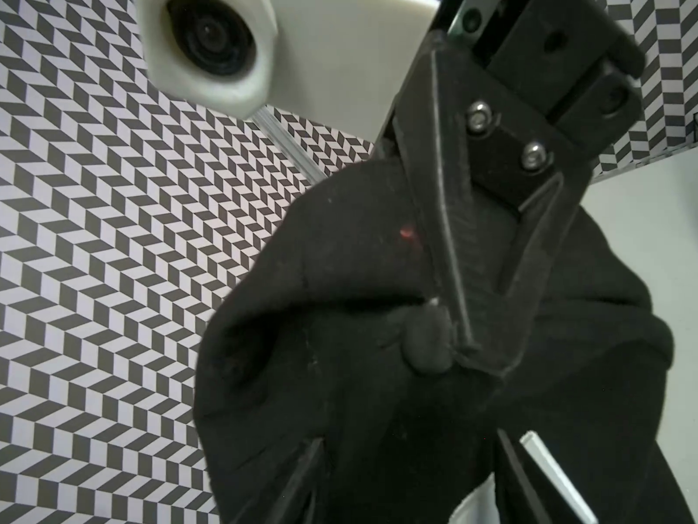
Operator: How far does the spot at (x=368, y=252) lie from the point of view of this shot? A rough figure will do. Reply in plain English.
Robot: Depth: 74 millimeters.
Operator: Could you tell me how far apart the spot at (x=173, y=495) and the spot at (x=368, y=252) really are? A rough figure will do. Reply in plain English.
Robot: It's about 599 millimeters.
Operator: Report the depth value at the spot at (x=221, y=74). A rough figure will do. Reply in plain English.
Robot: Somewhere near 90 millimeters.
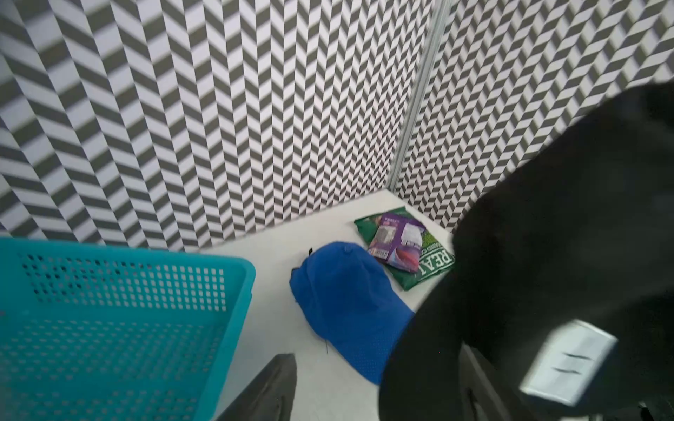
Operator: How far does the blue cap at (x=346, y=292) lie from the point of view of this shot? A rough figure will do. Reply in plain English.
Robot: Depth: 413 millimeters.
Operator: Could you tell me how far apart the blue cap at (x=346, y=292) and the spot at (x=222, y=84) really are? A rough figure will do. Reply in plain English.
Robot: It's about 397 millimeters.
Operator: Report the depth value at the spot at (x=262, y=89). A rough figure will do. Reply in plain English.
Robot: Somewhere near 447 millimeters.
